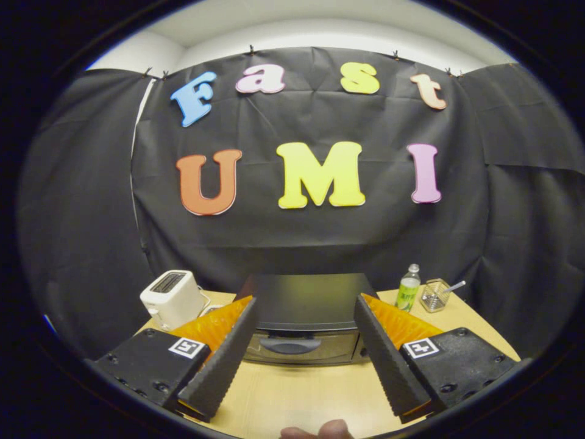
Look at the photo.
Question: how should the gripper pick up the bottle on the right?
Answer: gently around the middle, kept upright

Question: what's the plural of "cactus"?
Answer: cacti or cactuses

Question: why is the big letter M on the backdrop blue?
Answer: It isn't blue, the M is yellow.

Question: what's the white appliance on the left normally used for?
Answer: It's for toasting slices of bread.

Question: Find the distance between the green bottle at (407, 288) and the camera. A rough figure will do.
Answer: 45 cm.

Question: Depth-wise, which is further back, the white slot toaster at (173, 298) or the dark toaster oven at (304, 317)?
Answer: The white slot toaster.

